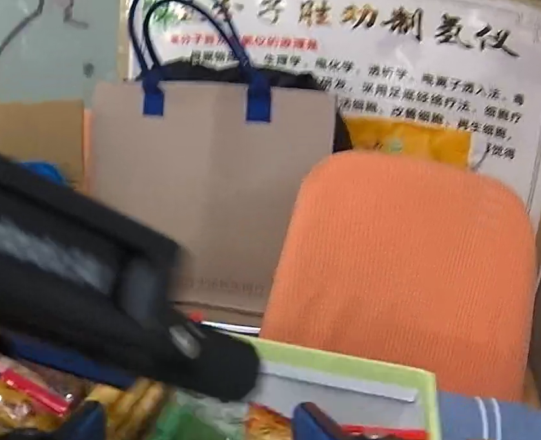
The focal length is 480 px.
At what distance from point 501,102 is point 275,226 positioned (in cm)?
52.0

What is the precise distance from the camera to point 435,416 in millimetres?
222

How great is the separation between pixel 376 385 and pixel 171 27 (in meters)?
0.942

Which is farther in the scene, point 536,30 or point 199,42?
point 199,42

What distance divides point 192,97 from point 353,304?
0.419 metres

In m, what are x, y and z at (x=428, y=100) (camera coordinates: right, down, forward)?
(0.313, -0.241, 0.901)

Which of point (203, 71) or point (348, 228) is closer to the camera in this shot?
point (348, 228)

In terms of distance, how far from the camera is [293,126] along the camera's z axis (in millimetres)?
764

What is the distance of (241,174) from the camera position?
784 mm

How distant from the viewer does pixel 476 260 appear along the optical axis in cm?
60.8

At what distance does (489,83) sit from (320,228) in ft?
1.657

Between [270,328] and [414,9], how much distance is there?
667 millimetres

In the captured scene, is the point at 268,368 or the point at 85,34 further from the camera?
the point at 85,34

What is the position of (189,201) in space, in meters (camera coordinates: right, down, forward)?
(-0.135, -0.032, 0.805)

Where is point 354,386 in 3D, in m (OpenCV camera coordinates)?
(0.050, 0.093, 0.262)

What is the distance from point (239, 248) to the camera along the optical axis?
806mm

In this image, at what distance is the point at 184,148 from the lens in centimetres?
79.2

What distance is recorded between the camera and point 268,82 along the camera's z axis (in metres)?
0.771

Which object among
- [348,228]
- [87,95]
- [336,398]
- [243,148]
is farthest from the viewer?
[87,95]

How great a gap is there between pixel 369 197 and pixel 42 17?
1007mm

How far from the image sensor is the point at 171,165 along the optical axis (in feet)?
2.624

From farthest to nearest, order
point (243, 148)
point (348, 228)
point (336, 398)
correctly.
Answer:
point (243, 148) > point (348, 228) > point (336, 398)

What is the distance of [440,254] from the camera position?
2.031 ft
